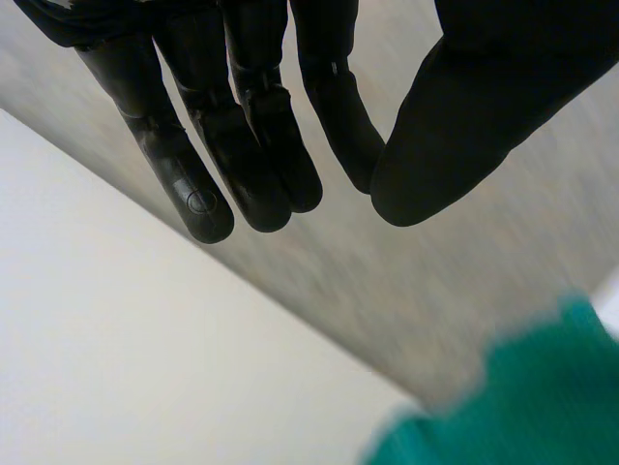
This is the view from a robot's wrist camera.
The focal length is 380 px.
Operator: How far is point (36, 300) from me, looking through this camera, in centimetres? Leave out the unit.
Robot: 49.0
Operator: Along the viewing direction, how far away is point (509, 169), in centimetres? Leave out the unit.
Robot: 48.1
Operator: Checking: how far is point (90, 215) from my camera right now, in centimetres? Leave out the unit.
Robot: 54.6
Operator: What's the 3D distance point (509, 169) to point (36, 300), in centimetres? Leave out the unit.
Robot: 63.4
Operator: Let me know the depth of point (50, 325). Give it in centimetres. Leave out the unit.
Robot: 48.3
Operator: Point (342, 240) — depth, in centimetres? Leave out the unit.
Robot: 52.9
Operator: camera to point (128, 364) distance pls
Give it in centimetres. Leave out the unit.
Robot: 48.5
